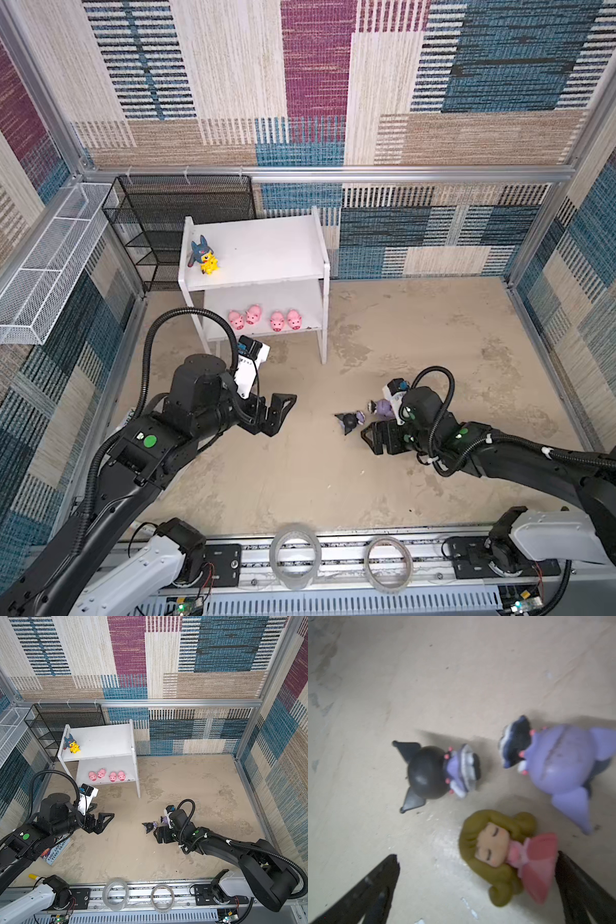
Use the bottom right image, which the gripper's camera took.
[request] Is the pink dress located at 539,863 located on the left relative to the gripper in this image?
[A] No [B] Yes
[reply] [A]
